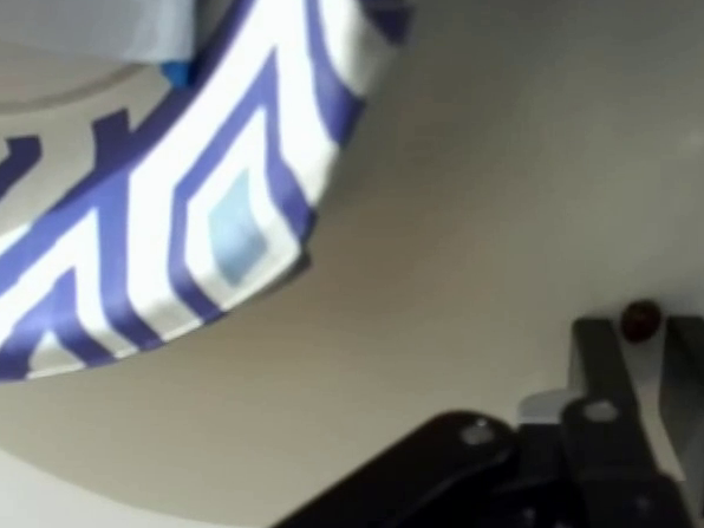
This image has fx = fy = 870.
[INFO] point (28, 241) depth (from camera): 5 inches
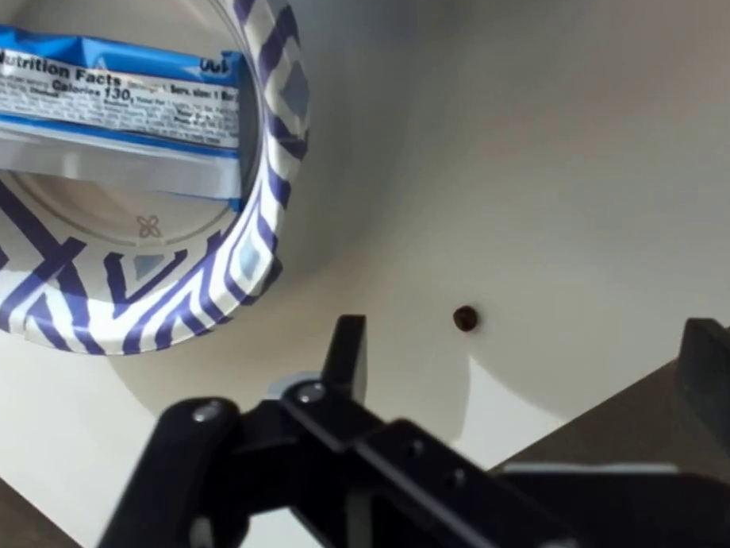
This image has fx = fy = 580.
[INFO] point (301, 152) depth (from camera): 7 inches
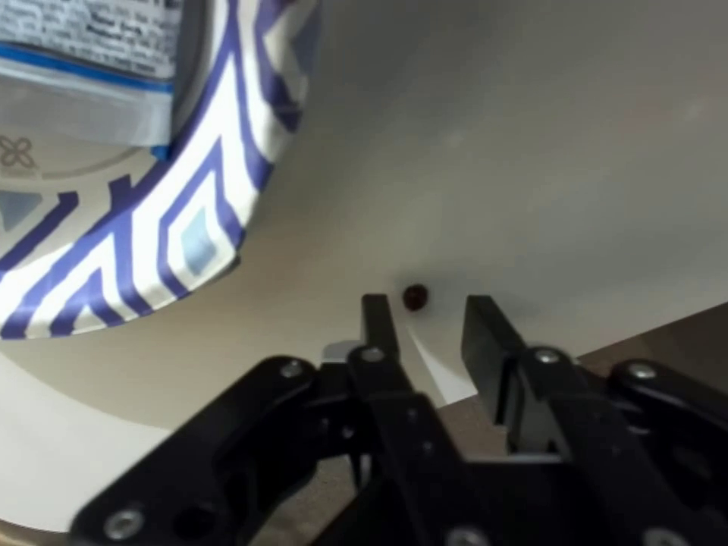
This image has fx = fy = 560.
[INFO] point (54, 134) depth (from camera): 5 inches
